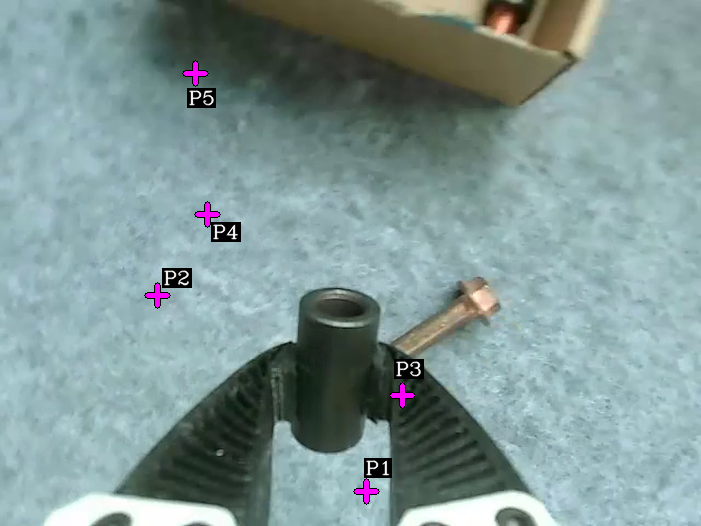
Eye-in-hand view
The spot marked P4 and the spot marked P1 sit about 12.8 cm from each other.
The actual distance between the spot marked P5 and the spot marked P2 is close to 8.8 cm.
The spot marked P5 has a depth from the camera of 19.3 cm.
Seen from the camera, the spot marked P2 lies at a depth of 19.6 cm.
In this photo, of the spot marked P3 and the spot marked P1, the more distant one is the spot marked P1.
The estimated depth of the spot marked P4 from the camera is 19.5 cm.
